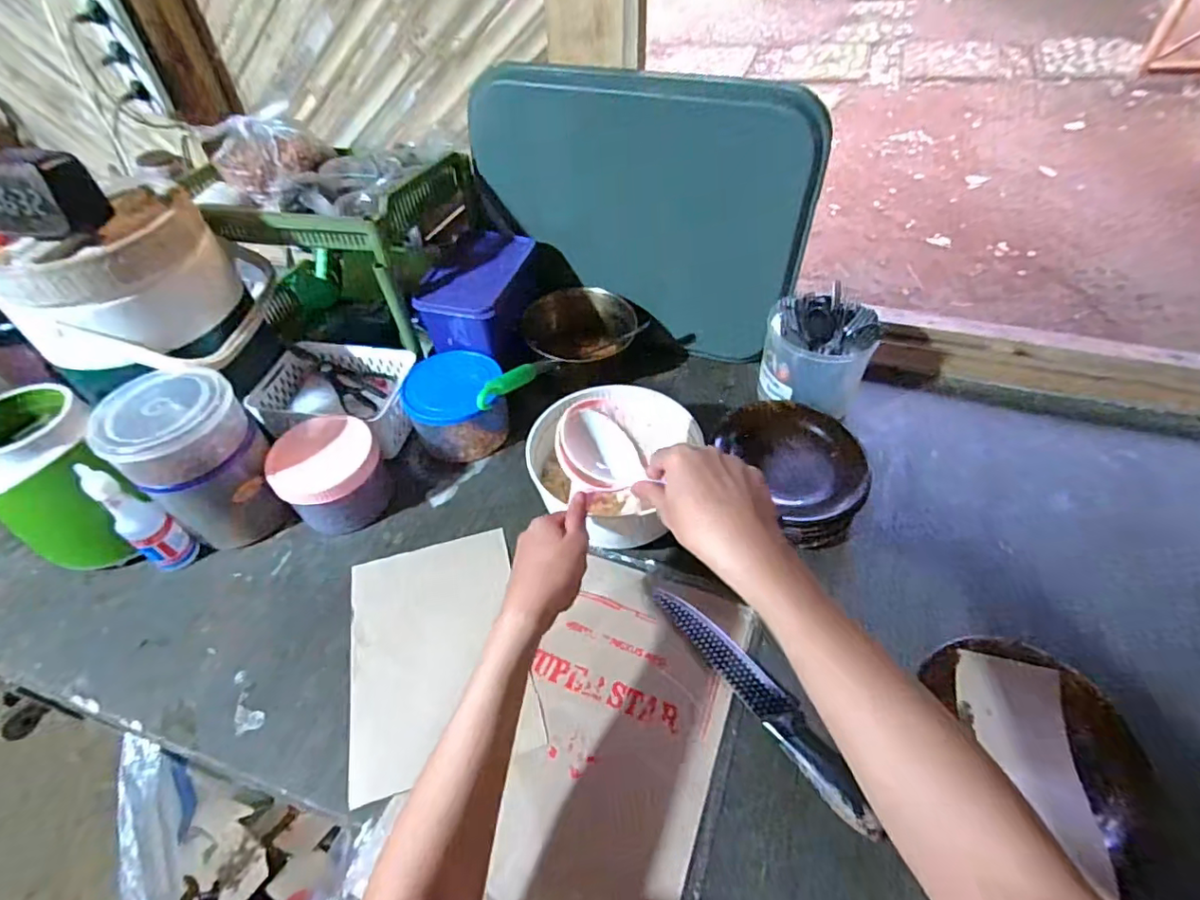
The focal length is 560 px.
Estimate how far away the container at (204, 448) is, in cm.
67.6
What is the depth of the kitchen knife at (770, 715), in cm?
57.2
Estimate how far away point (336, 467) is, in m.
0.672
